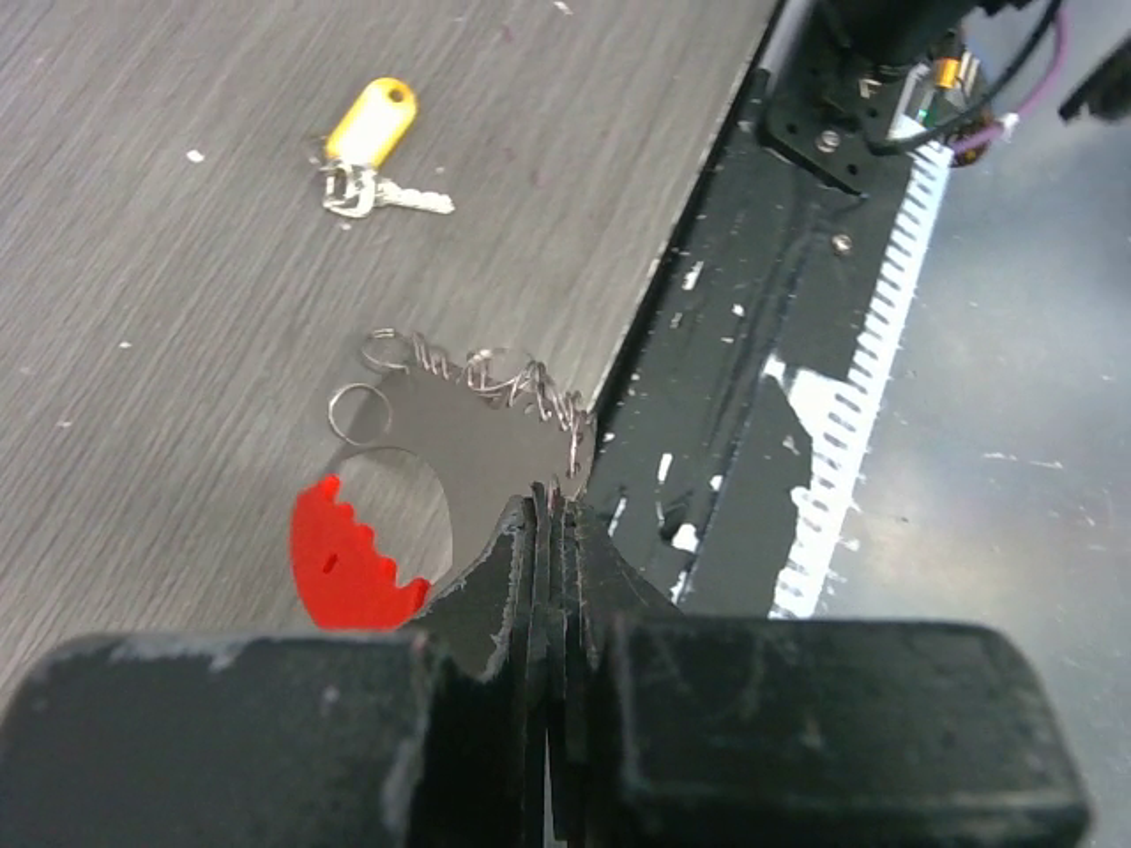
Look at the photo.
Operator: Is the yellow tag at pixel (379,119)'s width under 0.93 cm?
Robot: No
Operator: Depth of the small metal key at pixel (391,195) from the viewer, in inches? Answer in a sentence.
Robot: Seen from the camera, the small metal key at pixel (391,195) lies at a depth of 11.5 in.
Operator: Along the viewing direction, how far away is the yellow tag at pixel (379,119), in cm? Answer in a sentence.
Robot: Seen from the camera, the yellow tag at pixel (379,119) lies at a depth of 29.1 cm.
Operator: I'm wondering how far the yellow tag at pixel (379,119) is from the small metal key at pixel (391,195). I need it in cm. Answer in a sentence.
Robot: A string stretched from the small metal key at pixel (391,195) to the yellow tag at pixel (379,119) would measure 3.2 cm.
